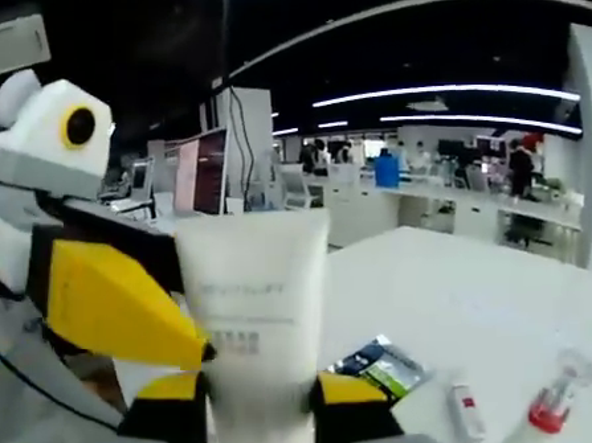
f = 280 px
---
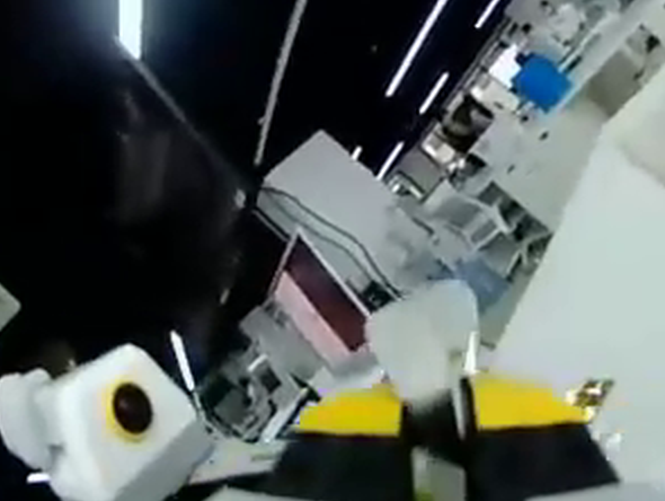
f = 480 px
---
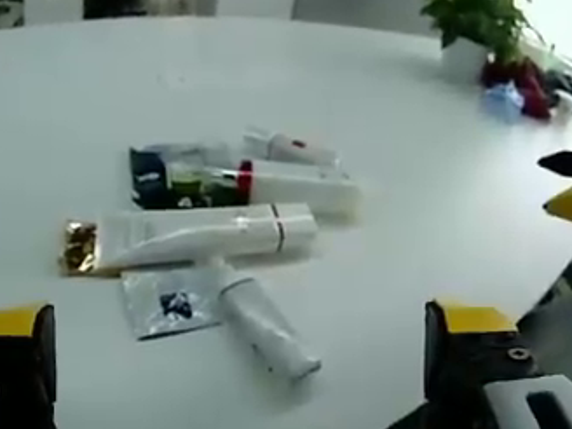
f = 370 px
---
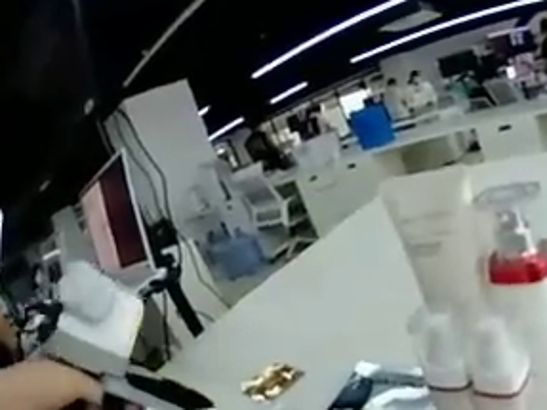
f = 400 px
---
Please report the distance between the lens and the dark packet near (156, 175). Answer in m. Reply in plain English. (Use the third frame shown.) Approximately 0.372 m.
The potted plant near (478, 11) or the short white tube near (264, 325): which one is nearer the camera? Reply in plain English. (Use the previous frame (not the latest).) Closer: the short white tube
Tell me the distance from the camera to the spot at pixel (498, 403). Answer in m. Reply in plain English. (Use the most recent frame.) It's 0.159 m away.
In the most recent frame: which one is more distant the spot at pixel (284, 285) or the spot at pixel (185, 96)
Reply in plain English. The spot at pixel (185, 96) is deeper.
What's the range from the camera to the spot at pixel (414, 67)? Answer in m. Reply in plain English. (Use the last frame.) Roughly 5.169 m from the viewpoint.
